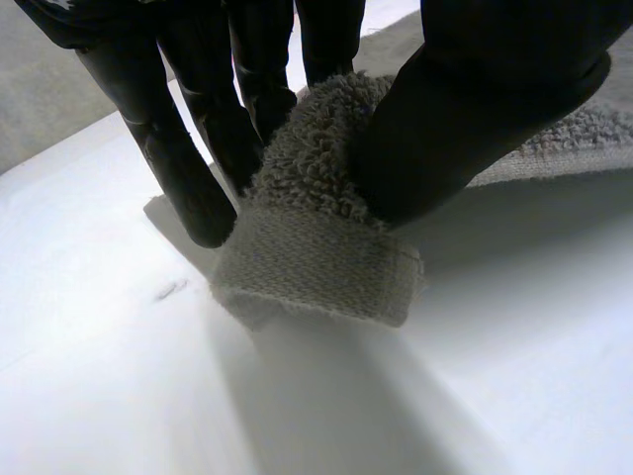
Let me know how far beyond pixel x=516, y=459 pixel x=263, y=337 sits along the viewing direction. Answer in m. Roughly is fine. Return JSON.
Answer:
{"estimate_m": 0.07}
How far is it from pixel x=409, y=383 over to pixel x=550, y=283? Answer in m. Roughly is fine. Return JSON.
Answer:
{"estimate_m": 0.09}
which one closer to camera, pixel x=587, y=243 or pixel x=574, y=372? Return JSON.
Answer:
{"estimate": "pixel x=574, y=372"}
Checking: how far is pixel x=550, y=283 from my camera right now? Answer in m. Roughly is fine. Return JSON.
Answer:
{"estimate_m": 0.21}
If you stretched a string from pixel x=240, y=398 straight to pixel x=263, y=337, how long would it be? Answer in m. Roughly is fine. Return JSON.
Answer:
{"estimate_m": 0.04}
Tell me how far into the scene pixel x=240, y=398 sits, measured from the camera. Answer in m. Roughly is fine. Return JSON.
Answer:
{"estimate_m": 0.21}
How far is pixel x=409, y=383 from where the picture was taken? Answer in m. Roughly is fine. Return JSON.
Answer:
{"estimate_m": 0.19}
Distance from pixel x=516, y=459 to pixel x=587, y=243? Answer in m. Roughly is fine. Return JSON.
Answer:
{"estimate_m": 0.13}
